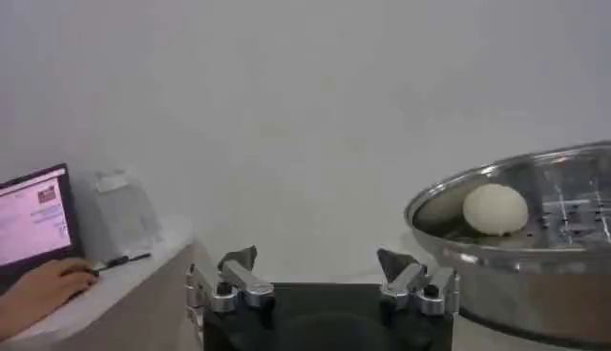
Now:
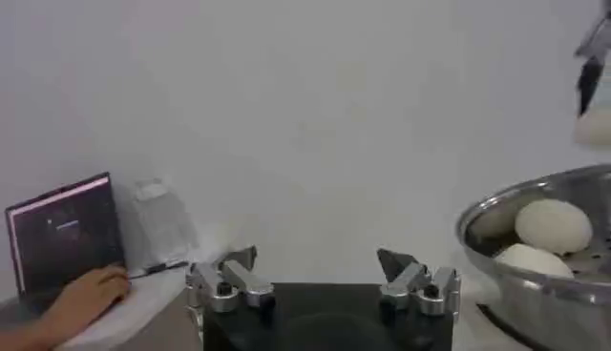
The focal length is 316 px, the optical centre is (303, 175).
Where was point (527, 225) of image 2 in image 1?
[473, 209]
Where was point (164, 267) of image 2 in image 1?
[126, 260]
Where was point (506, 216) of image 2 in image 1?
[454, 201]
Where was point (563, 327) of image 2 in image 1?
[489, 294]
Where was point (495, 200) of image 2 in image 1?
[443, 186]
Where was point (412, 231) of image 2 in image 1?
[375, 219]
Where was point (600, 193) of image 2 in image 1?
[536, 178]
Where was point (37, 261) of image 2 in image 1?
out of view
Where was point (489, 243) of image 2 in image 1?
[439, 226]
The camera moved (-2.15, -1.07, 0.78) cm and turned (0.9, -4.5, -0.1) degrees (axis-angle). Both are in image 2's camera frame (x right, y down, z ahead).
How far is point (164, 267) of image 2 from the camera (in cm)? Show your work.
In image 1: (126, 260)
Lens distortion: small
Without the rotation = (126, 260) rotated by (-0.9, 4.5, 0.1) degrees = (156, 262)
Parallax in x = 156 − 164 = -8 px, too small to triangulate
Depth ≈ 68.8 cm
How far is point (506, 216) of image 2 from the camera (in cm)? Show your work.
In image 1: (454, 201)
Lens distortion: small
Without the rotation = (454, 201) rotated by (-0.9, 4.5, 0.1) degrees = (486, 208)
Parallax in x = 486 − 506 = -20 px
Pixels from centre = 486 − 303 = 183 px
Depth = (focal length × move right − pixels from centre × move ahead) / parallax = (316 × (-2.15) − 183 × 0.78) / (-20) = (-679.4 − 142.74) / (-20) = -822.14 / (-20) = 41.1 cm
